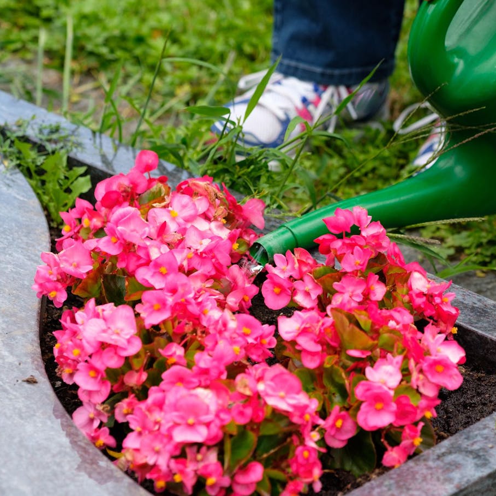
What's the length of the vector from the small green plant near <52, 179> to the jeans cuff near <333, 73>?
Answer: 0.42 m
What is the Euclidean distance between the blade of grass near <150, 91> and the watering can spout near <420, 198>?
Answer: 0.29 m
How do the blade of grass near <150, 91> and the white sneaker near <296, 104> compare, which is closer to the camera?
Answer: the blade of grass
